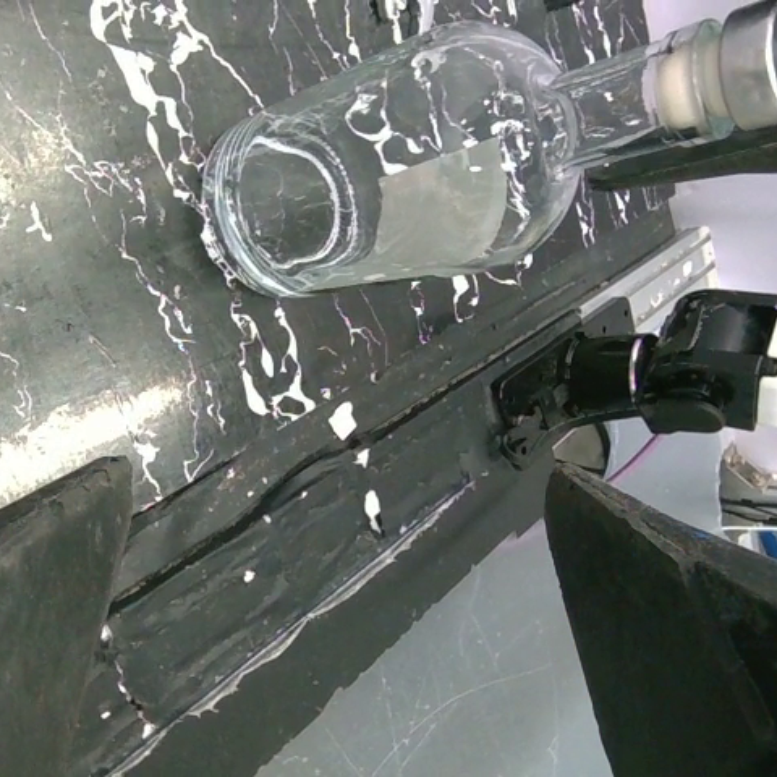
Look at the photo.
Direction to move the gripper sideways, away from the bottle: left.
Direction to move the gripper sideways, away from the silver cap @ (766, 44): left.
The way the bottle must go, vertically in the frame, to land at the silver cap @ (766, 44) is up.
